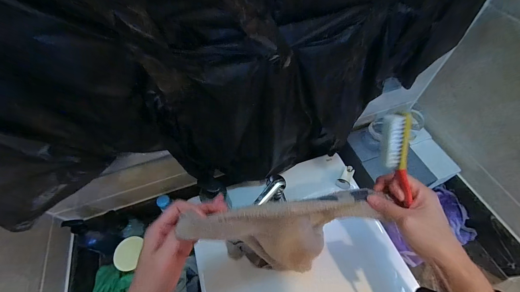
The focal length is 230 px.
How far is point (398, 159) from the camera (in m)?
0.294
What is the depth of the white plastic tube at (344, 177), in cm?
65.1
